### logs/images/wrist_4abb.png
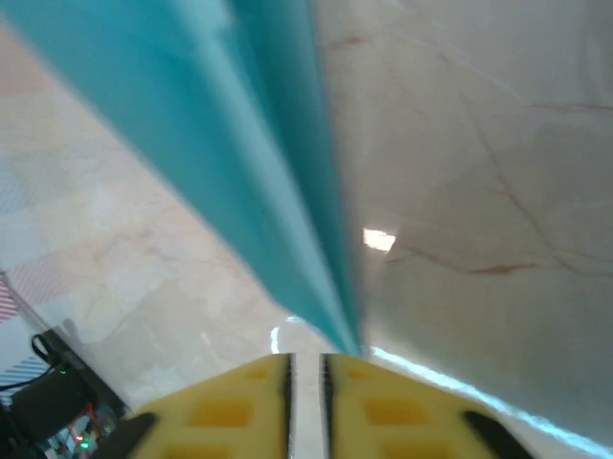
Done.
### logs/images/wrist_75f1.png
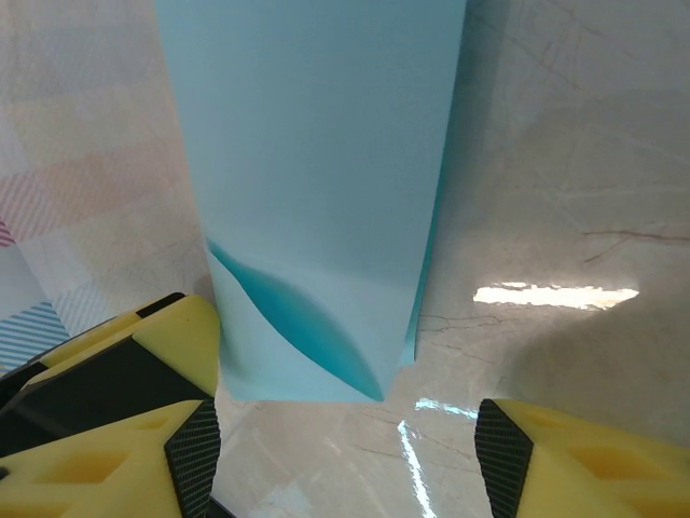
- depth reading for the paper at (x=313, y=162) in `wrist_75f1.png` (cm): 10.4
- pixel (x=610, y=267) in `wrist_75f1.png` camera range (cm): 7.0
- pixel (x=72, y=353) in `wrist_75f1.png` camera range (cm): 17.0
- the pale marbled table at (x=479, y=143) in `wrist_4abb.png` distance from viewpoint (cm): 6.7
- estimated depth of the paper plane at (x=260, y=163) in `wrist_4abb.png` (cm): 10.3
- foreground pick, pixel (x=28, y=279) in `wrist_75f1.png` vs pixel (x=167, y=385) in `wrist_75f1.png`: pixel (x=167, y=385) in `wrist_75f1.png`
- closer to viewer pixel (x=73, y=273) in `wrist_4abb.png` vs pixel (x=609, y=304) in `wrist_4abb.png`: pixel (x=609, y=304) in `wrist_4abb.png`
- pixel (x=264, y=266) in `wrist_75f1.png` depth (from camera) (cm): 13.5
